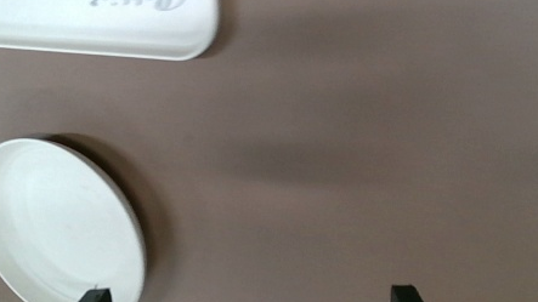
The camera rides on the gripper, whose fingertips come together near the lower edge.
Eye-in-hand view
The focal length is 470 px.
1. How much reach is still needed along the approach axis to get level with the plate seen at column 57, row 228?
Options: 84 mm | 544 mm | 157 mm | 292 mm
292 mm
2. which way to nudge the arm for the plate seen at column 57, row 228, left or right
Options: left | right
left
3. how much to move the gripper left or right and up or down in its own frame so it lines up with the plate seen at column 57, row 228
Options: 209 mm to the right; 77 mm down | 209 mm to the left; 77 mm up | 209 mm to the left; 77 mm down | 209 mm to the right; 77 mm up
209 mm to the left; 77 mm down
